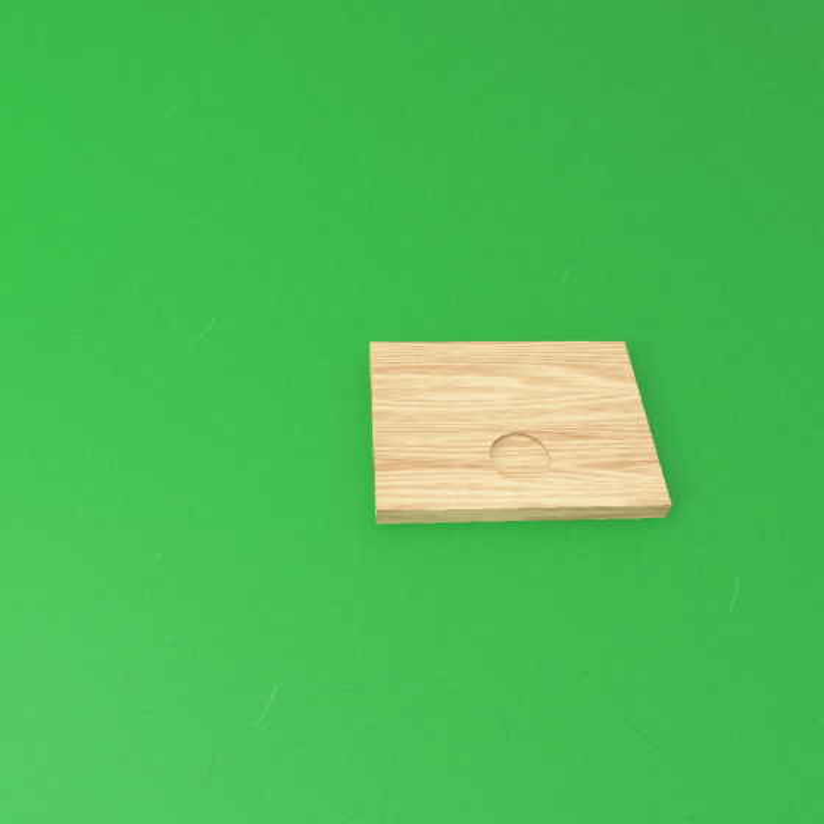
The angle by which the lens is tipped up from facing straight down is 38 deg.
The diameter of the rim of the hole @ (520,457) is 1 inch.
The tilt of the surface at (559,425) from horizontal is 0 deg.
